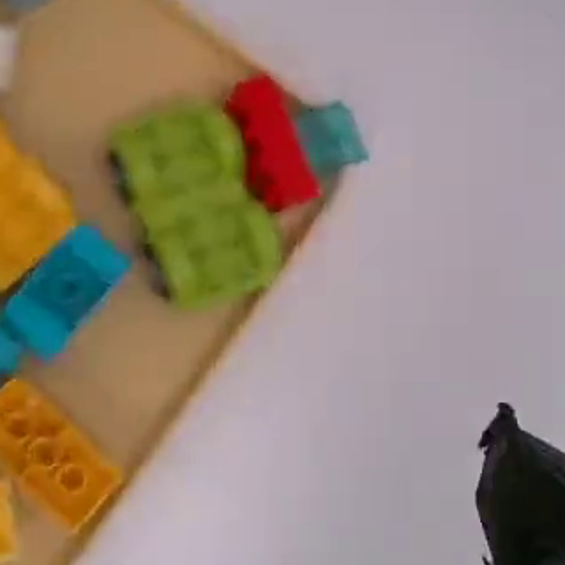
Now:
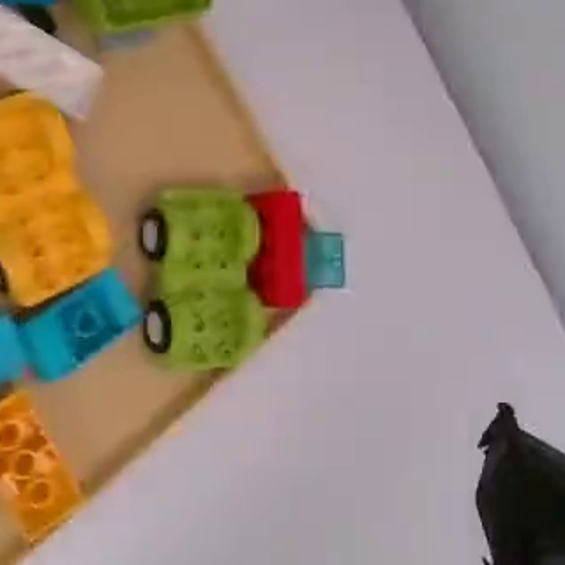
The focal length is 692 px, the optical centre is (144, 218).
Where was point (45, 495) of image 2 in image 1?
[78, 481]
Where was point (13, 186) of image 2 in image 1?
out of view
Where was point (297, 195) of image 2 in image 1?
[270, 78]
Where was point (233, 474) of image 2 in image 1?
[313, 408]
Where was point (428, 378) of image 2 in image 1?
[535, 235]
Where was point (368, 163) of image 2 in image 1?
[367, 20]
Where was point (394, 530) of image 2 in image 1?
[553, 424]
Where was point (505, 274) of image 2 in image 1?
out of view
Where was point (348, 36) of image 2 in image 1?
out of view
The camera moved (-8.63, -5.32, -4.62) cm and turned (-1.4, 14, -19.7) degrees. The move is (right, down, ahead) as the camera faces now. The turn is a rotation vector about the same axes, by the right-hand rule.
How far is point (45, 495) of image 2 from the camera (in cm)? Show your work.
Same point in image 1: (78, 481)
Lens distortion: small
Corrected for the turn = (78, 481) rotated by (1.4, -14, 19.7) degrees = (-186, 410)
Parallax in x = -186 - 45 = -231 px
Pixels from centre = -186 - 144 = -330 px
Depth = (focal length * move right - pixels from centre * move ahead) / parallax = (692 * (-8.63) - (-330) * (-4.62)) / (-231) = (-5971.96 - 1524.6) / (-231) = -7496.56 / (-231) = 32.5 cm
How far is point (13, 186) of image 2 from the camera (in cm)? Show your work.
Same point in image 1: out of view, so can't triangulate
Estimated depth ≈ 32.9 cm
